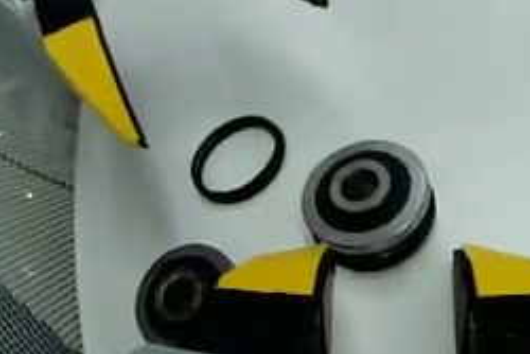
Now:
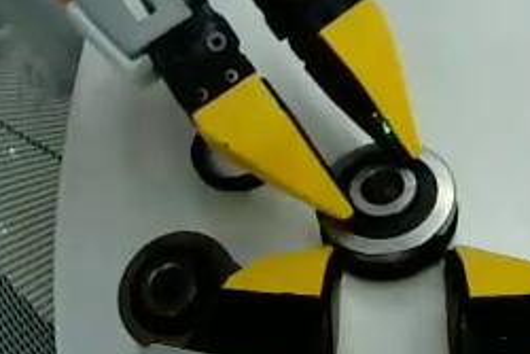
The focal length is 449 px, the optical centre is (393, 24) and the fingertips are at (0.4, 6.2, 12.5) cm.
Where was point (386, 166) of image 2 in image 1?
[363, 163]
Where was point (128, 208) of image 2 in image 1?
[139, 230]
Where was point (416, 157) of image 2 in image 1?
[389, 153]
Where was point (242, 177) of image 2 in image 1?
[238, 189]
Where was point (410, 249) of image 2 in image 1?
[392, 240]
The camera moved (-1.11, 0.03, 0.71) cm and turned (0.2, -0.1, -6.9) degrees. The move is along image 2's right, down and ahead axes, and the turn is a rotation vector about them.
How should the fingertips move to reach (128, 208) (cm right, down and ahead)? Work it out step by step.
Match in image 1: (139, 230)
Lens distortion: too large to triangulate
Depth ≈ 14.7 cm
Right of the camera ≈ -10.7 cm
Down from the camera ≈ 7.4 cm
Offset = (right, down, depth) - fingertips = (-10.7, 7.4, 14.7) - (0.4, 6.2, 12.5) = (-11.1, 1.2, 2.2) cm
Would the fingertips close on that exact spot? no
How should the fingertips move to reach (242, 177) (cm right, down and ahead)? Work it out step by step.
Match in image 1: (238, 189)
Lens distortion: too large to triangulate
Depth ≈ 15.3 cm
Right of the camera ≈ -5.6 cm
Down from the camera ≈ 5.6 cm
Offset = (right, down, depth) - fingertips = (-5.6, 5.6, 15.3) - (0.4, 6.2, 12.5) = (-6.0, -0.6, 2.8) cm
Would the fingertips close on that exact spot? no
